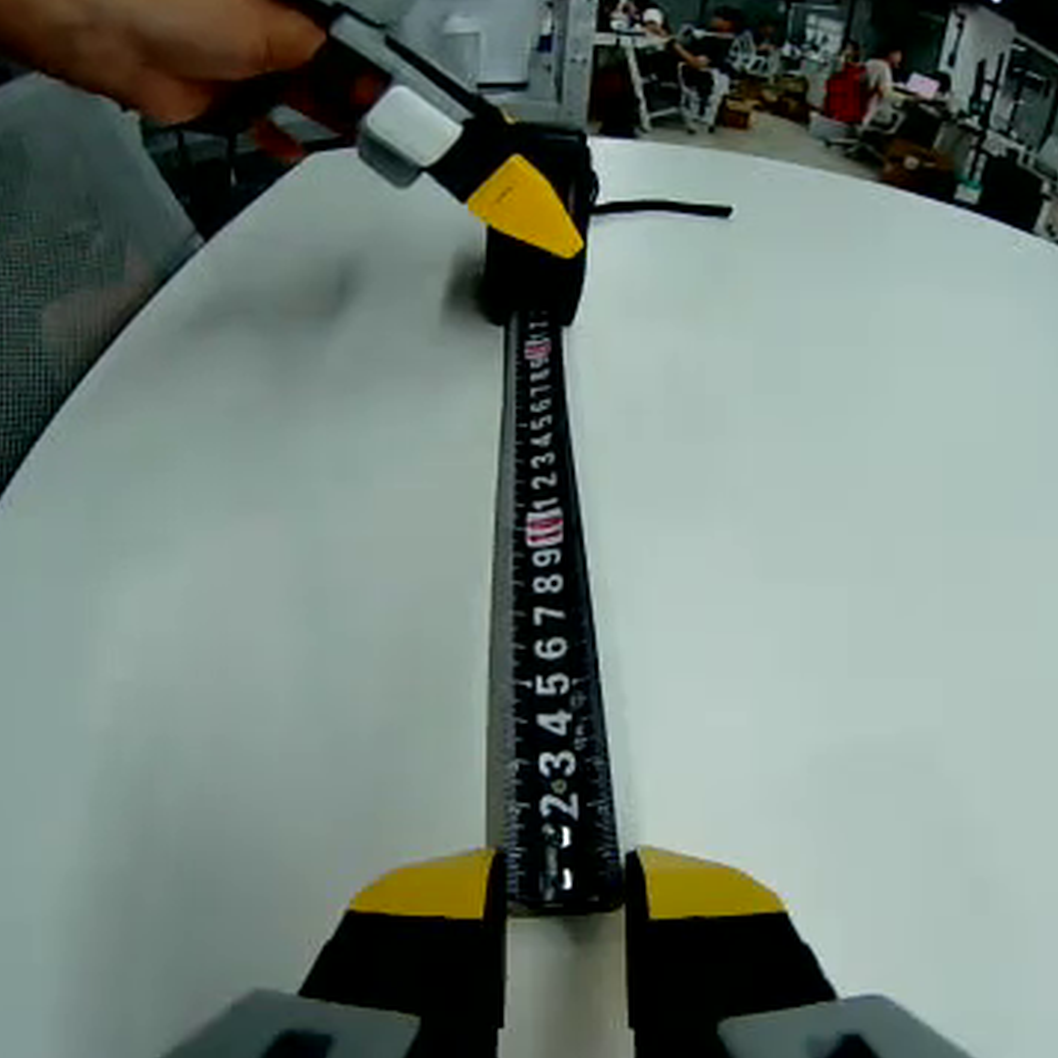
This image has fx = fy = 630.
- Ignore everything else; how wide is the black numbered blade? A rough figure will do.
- ~2 cm.
